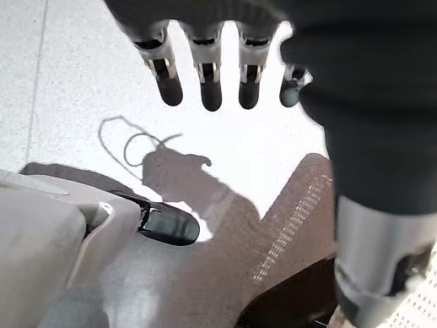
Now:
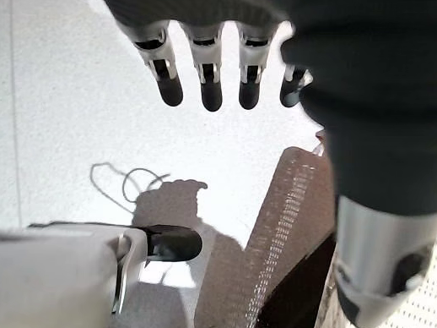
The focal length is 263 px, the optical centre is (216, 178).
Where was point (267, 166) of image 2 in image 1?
[284, 167]
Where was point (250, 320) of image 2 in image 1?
[232, 317]
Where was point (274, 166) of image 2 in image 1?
[291, 169]
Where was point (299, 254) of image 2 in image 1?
[296, 264]
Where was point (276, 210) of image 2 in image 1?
[283, 214]
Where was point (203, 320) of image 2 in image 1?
[185, 305]
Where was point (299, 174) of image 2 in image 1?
[315, 183]
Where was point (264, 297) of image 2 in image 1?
[252, 298]
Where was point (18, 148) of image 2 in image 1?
[37, 92]
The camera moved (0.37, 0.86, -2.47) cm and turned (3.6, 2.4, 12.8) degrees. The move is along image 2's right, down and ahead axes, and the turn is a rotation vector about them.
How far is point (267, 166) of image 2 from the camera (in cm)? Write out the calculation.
Same point in image 1: (284, 167)
Lens distortion: small
Corrected for the turn = (284, 167) rotated by (-3.6, -2.4, -12.8) degrees = (270, 170)
Parallax in y = 170 - 166 = 4 px, too small to triangulate
Depth ≈ 58.3 cm
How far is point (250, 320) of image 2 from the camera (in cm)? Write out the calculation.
Same point in image 1: (232, 317)
Lens distortion: small
Corrected for the turn = (232, 317) rotated by (-3.6, -2.4, -12.8) degrees = (255, 332)
Parallax in y = 332 - 320 = 12 px
Pixels from centre = 332 - 178 = 154 px
Depth = (focal length × move down - pixels from centre × move ahead) / parallax = (263 × 0.86 - 154 × (-2.47)) / 12 = (226.18 - (-380.38)) / 12 = 606.56 / 12 = 50.5 cm
